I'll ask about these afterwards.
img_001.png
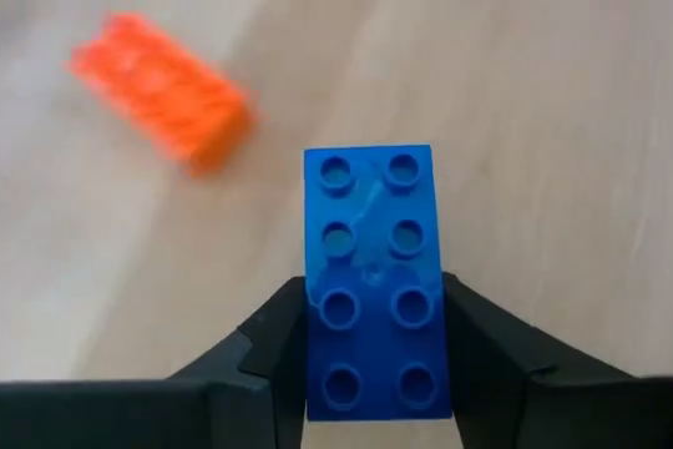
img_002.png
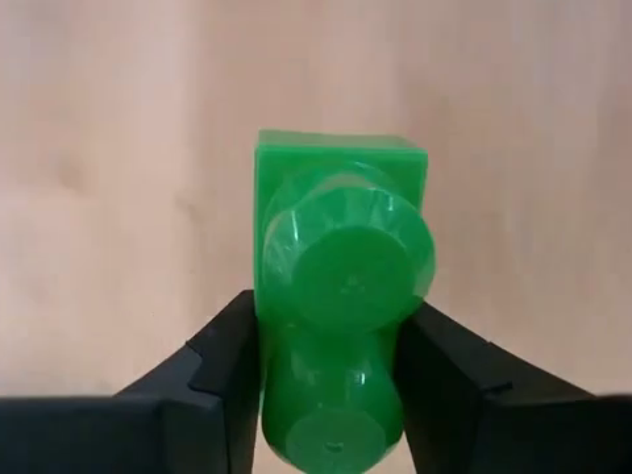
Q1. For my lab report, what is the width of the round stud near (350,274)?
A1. It's about 3.0 cm across.

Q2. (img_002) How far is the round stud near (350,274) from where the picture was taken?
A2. About 7.2 cm from the camera.

